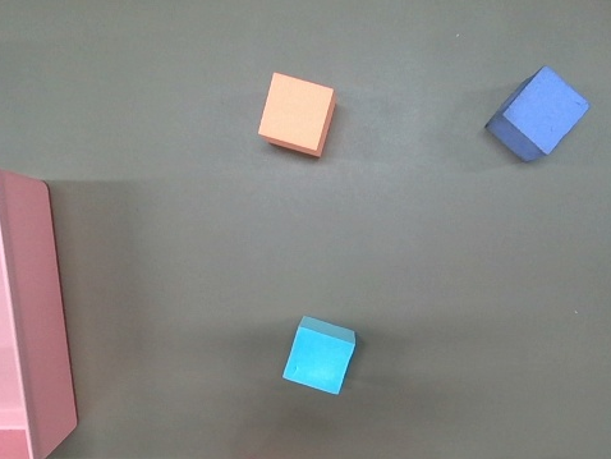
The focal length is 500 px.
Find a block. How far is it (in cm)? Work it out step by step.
Location: (546, 108)
Edges: (513, 94), (562, 137)
Size in the image = sqrt((562 - 513)**2 + (137 - 94)**2) = 65 px
Real size ~ 6.2 cm
Distance = focal length * real size / size in the image = 500 * 6.2 / 65 = 47.7 cm
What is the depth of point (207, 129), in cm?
54.4
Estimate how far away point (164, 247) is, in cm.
56.6
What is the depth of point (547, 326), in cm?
55.4
